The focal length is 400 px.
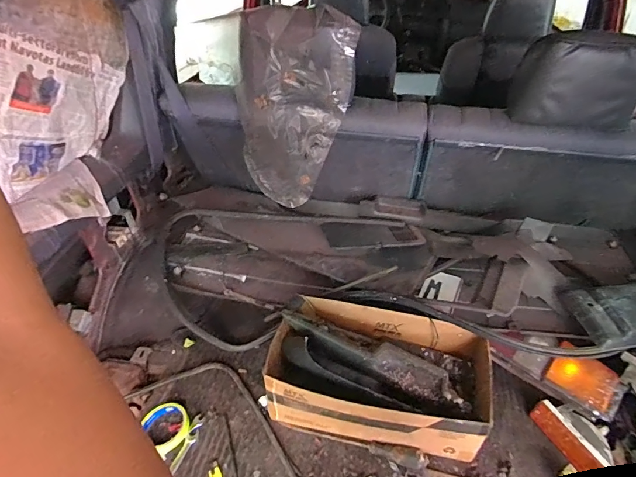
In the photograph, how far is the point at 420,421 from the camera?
662 millimetres

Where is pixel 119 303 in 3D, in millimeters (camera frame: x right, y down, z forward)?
(-472, 157, 1011)

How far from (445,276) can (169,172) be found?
0.846 m

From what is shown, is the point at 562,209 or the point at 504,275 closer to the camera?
the point at 504,275

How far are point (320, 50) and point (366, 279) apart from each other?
1.639ft

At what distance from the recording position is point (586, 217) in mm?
1036

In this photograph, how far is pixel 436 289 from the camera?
0.952m

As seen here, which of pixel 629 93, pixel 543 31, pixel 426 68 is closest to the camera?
pixel 629 93

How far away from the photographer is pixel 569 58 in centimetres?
71.9

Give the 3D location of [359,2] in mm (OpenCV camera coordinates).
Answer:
(180, -982, 1643)

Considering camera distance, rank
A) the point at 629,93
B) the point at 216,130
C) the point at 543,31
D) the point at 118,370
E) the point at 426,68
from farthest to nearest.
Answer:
the point at 426,68 → the point at 543,31 → the point at 216,130 → the point at 118,370 → the point at 629,93

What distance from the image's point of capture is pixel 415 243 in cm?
102.5

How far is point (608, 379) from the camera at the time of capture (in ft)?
2.454

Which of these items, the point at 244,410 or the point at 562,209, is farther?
the point at 562,209

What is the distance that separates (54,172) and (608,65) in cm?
110.5

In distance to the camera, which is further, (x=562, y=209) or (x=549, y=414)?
(x=562, y=209)

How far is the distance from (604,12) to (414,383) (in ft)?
4.800

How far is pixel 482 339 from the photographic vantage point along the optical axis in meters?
0.788

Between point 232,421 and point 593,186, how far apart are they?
1.038 meters

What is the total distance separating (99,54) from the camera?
0.798 m

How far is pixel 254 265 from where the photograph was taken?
3.445 feet

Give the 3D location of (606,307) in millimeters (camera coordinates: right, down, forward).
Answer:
(594, 142, 760)

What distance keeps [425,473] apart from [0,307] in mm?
742
